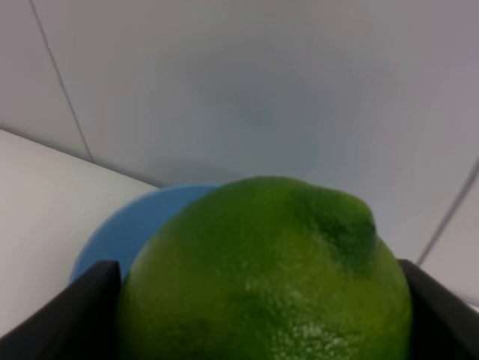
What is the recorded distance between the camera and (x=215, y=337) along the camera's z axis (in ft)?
0.248

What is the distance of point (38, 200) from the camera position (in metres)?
0.516

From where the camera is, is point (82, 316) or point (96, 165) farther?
point (96, 165)

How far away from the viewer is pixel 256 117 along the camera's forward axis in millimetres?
358

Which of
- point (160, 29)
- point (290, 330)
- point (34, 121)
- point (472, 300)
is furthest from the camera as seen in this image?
point (34, 121)

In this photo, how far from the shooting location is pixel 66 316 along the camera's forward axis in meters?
0.088

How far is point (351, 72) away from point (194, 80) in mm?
129

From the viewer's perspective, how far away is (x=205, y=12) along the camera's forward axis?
1.007 ft

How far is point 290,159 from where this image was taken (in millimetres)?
382

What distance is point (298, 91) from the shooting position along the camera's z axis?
12.53 inches

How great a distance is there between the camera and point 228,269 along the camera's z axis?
0.079 metres

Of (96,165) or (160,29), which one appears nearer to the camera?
(160,29)

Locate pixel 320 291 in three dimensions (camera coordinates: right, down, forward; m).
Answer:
(0.014, 0.019, 0.078)

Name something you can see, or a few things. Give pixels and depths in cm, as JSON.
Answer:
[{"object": "round green lime", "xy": [263, 285], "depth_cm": 7.7}]

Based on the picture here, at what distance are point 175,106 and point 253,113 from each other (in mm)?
77

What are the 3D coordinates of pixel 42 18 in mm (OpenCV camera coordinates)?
(-168, -142, 393)

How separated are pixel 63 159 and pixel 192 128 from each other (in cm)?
22.9

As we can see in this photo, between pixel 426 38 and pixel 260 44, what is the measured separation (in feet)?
0.340
